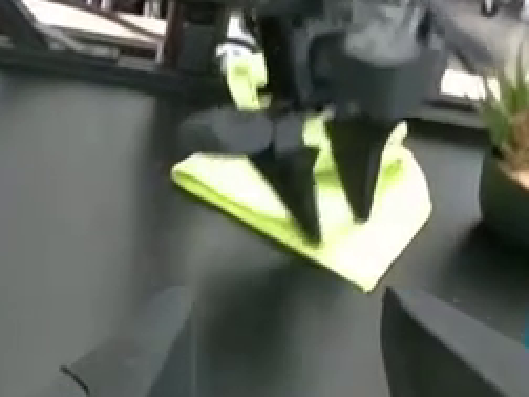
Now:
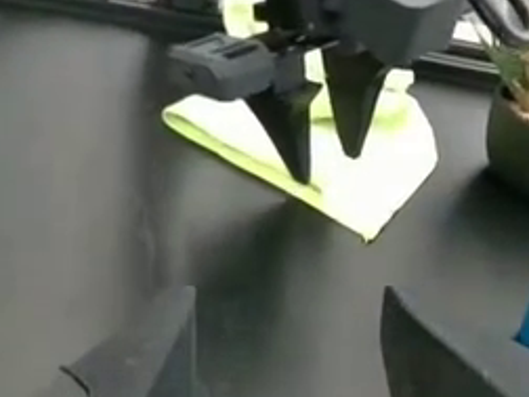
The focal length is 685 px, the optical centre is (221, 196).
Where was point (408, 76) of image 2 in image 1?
[402, 129]
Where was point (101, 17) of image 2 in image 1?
[110, 80]
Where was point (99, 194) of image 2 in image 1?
[110, 256]
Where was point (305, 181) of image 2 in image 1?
[312, 240]
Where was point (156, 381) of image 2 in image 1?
on the gripper
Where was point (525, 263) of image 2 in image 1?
[517, 315]
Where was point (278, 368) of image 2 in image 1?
out of view
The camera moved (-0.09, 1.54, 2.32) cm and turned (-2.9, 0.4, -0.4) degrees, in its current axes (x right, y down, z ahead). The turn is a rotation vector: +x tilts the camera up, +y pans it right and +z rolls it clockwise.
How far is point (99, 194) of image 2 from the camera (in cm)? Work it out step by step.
Same point in image 1: (110, 256)
Lens distortion: small
Without the rotation = (110, 256) rotated by (2.9, -0.4, 0.4) degrees = (105, 220)
Disparity in y = 220 − 194 = 26 px
Pixels from centre = 220 − 196 = 24 px
Depth = (focal length × move down − pixels from centre × move ahead) / disparity = (685 × 1.54 − 24 × 2.32) / 26 = (1054.9 − 55.68) / 26 = 999.22 / 26 = 38.4 cm
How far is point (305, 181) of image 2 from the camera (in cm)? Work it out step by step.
Same point in image 1: (312, 240)
Lens distortion: small
Without the rotation = (312, 240) rotated by (2.9, -0.4, 0.4) degrees = (307, 206)
Disparity in y = 206 − 181 = 25 px
Pixels from centre = 206 − 196 = 10 px
Depth = (focal length × move down − pixels from centre × move ahead) / disparity = (685 × 1.54 − 10 × 2.32) / 25 = (1054.9 − 23.2) / 25 = 1031.7 / 25 = 41.3 cm
